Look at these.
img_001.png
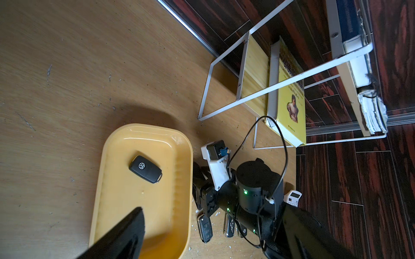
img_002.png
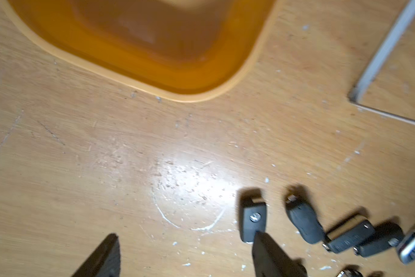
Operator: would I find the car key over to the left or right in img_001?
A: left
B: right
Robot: A
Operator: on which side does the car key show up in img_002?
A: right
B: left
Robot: A
